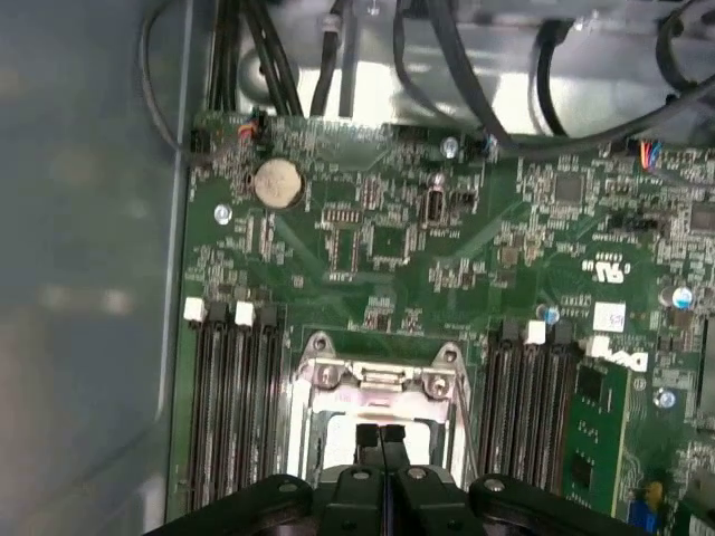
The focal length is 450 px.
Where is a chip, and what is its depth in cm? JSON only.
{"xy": [570, 184], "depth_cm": 18.7}
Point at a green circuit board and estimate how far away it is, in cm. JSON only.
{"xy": [410, 245], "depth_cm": 18.9}
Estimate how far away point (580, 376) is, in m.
0.176
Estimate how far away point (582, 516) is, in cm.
9.5
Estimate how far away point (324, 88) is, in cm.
20.2
